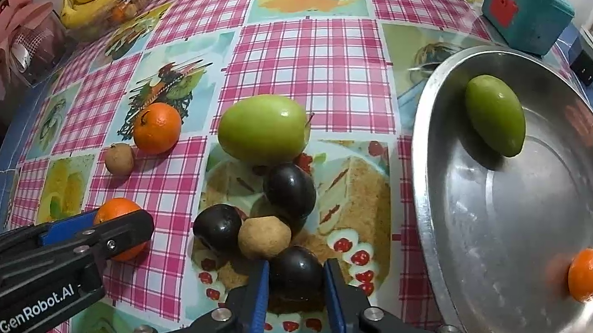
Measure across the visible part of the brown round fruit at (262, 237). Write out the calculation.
Physical size ~ 2.6 cm
Endpoints: (238, 237), (291, 237)
Apparent size = 291 - 238 = 53 px
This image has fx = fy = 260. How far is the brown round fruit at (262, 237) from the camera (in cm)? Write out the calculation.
Depth = focal length * physical size / apparent size = 260 * 2.6 / 53 = 12.8 cm
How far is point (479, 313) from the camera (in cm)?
10.5
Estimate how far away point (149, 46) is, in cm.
22.0
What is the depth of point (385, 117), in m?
0.149
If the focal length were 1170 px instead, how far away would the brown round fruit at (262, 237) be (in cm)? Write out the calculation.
Depth = focal length * physical size / apparent size = 1170 * 2.6 / 53 = 57.4 cm
